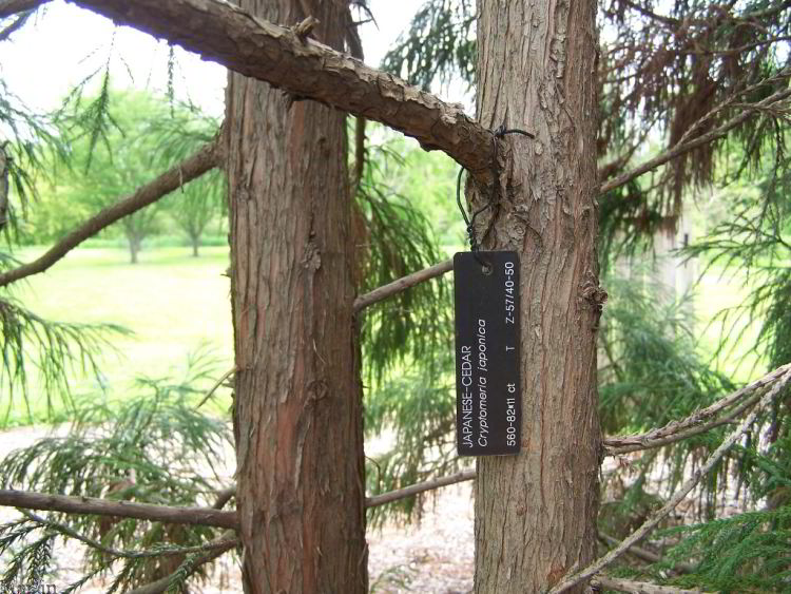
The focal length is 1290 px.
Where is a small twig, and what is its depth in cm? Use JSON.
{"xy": [402, 284], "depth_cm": 85.9}
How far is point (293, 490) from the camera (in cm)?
83.1
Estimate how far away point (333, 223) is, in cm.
84.9
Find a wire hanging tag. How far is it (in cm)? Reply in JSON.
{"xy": [485, 339], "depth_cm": 65.7}
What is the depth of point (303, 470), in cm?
83.2
